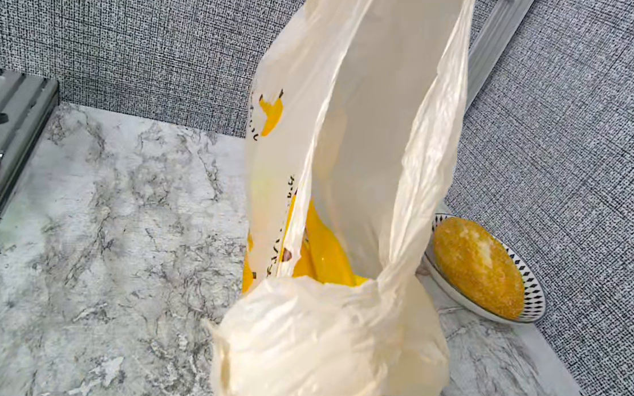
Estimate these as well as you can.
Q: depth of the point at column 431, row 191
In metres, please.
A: 0.152 m.
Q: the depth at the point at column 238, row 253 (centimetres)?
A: 48.1 cm.
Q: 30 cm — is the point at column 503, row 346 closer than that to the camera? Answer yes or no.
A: No.
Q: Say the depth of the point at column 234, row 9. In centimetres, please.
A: 63.6 cm.
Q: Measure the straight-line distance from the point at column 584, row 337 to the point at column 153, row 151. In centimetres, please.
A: 68.1 cm.
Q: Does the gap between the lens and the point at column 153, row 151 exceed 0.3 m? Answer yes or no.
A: Yes.
